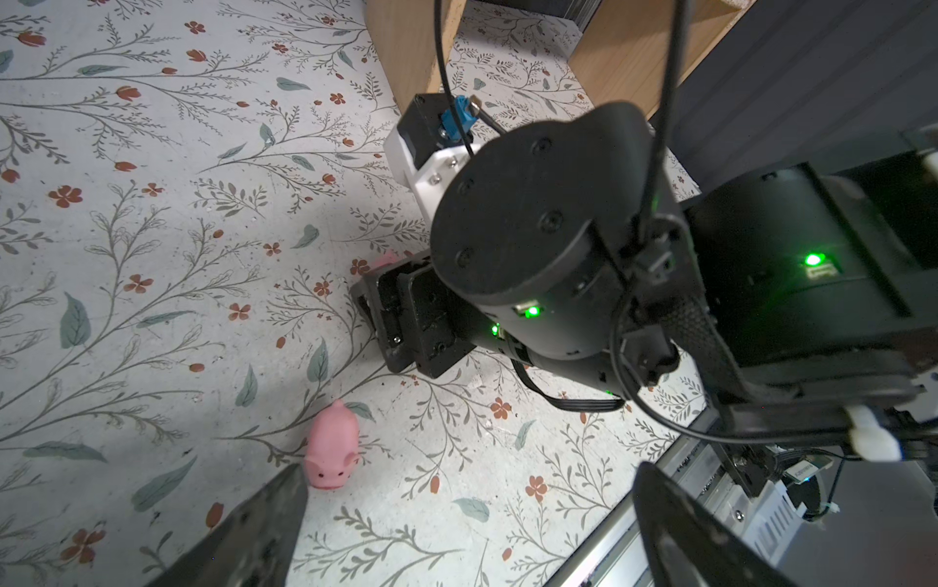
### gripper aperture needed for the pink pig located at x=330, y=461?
The breadth of the pink pig located at x=330, y=461 is about 3.0 centimetres.

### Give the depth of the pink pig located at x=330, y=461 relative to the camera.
From where the picture was taken, the pink pig located at x=330, y=461 is about 20.1 centimetres away.

